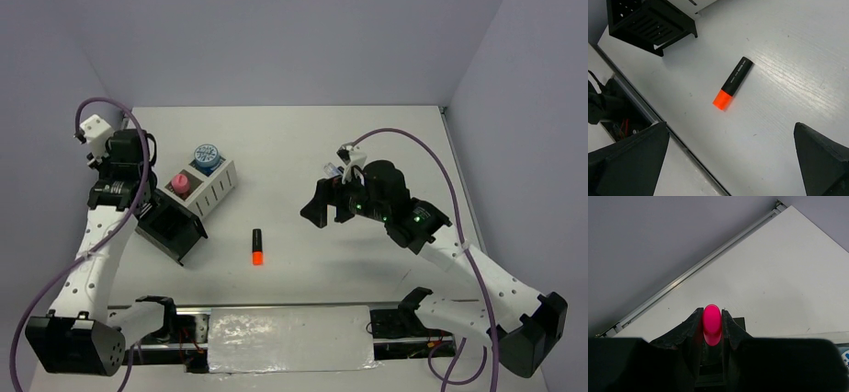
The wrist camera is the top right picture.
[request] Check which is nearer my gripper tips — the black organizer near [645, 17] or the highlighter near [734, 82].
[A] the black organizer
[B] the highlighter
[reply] B
